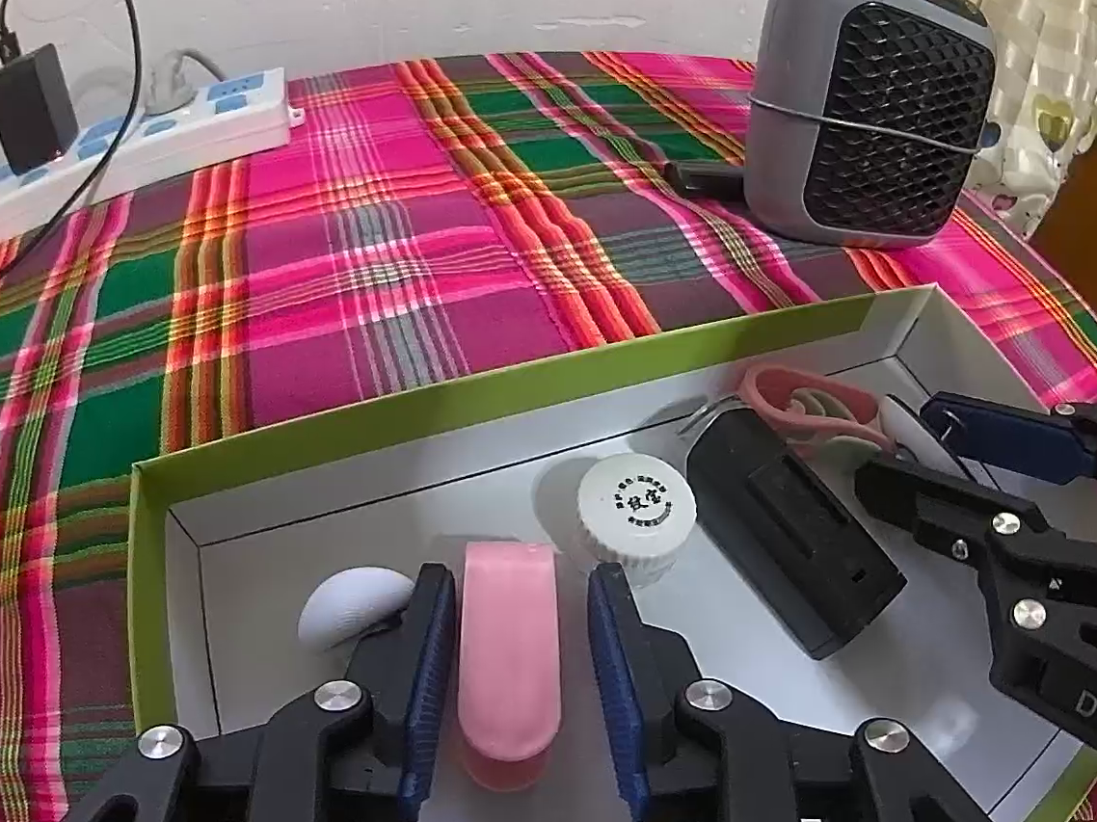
[request] Relative to the green-rimmed box near (243,522), where is the white round cap near (634,500) along the camera's left/right, up/down and forward/back axes? [centimetres] Positive means left and down and forward. Format: JSON
[reply] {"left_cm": -9.0, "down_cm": -0.7, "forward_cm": -0.3}
[request] Answer right or left: where is the white round cap near (634,500) relative to the white power strip in the photo? Format: JSON
[reply] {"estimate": "right"}
[request] What is the depth of the white round cap near (634,500) relative to the white power strip, as seen from the camera: closer or farther? Format: JSON
[reply] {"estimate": "closer"}
[request] To bring the green-rimmed box near (243,522) over to the white power strip, does the robot need to move it down or up in the image? Format: JSON
[reply] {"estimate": "up"}
